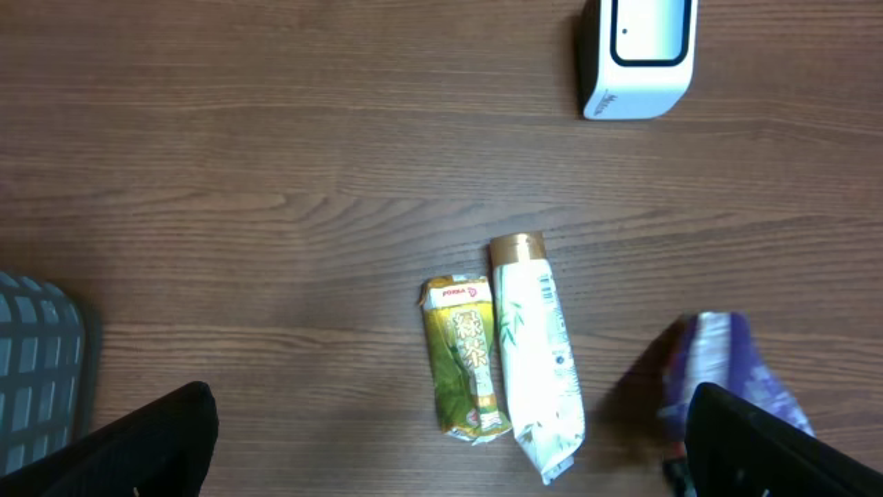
Input: How far must you still advance to be level with the green packet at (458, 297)?
(1) 6.6 in (2) 9.7 in
Output: 2
Input: In this picture, the green packet is left of the gripper or right?
(1) right (2) left
Output: 1
